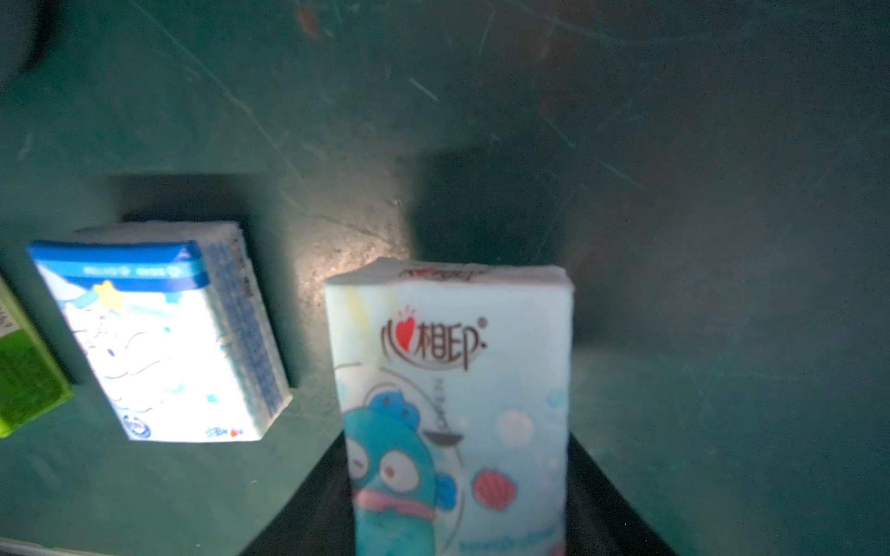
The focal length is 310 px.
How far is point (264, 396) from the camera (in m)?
0.116
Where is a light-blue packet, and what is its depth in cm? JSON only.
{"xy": [453, 385], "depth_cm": 6.3}
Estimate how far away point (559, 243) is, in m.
0.100
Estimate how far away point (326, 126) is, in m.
0.094
